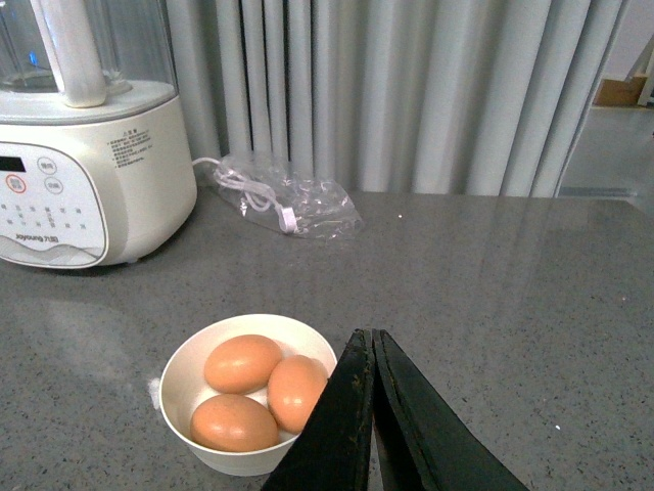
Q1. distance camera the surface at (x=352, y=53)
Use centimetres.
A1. 58.1 cm.

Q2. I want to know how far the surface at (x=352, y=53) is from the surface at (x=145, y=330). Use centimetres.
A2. 46.0 cm.

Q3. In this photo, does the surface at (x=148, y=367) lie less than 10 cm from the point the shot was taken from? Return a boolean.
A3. False

